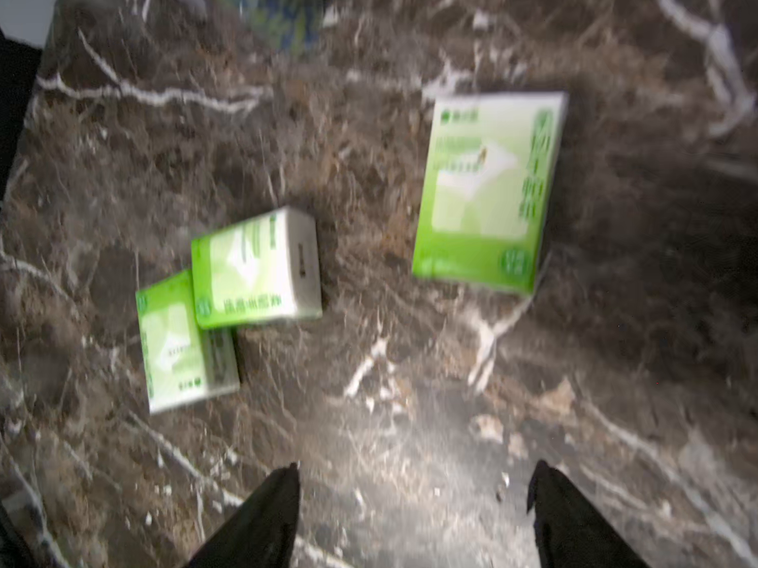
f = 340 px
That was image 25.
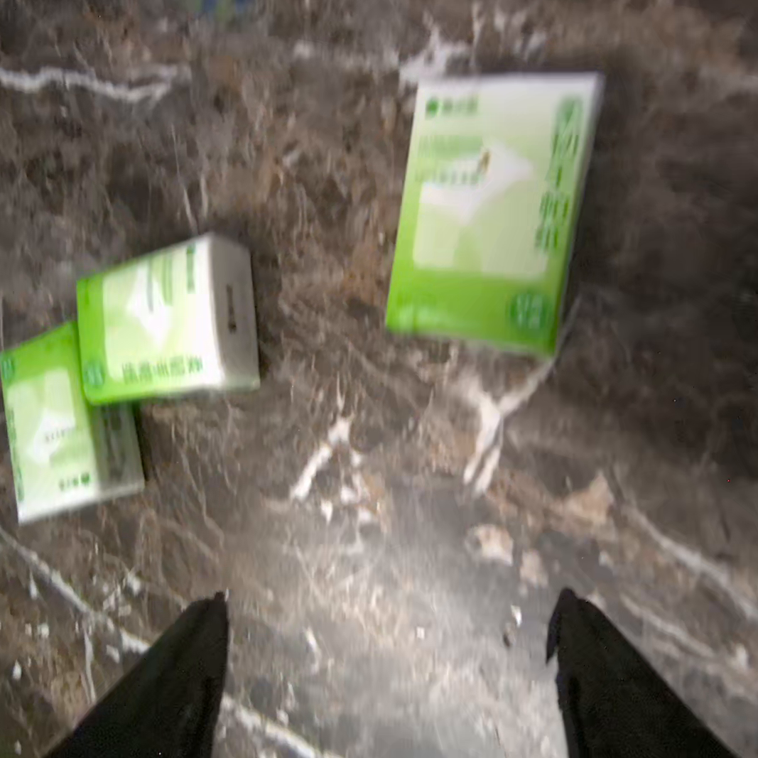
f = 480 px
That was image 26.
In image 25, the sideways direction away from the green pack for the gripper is left.
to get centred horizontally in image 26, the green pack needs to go left.
